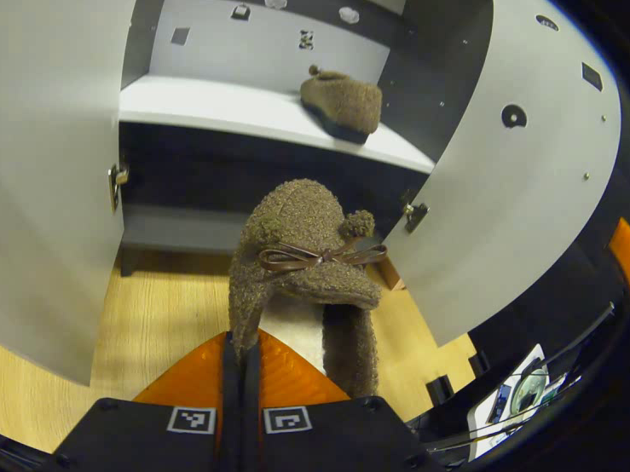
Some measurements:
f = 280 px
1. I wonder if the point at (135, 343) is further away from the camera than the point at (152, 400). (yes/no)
yes
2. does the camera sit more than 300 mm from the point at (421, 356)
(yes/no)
yes
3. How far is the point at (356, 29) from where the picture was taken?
421 mm
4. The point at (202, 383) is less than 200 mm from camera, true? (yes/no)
yes
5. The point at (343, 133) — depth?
332 mm
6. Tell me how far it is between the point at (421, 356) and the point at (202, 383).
556 mm
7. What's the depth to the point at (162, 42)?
321 mm
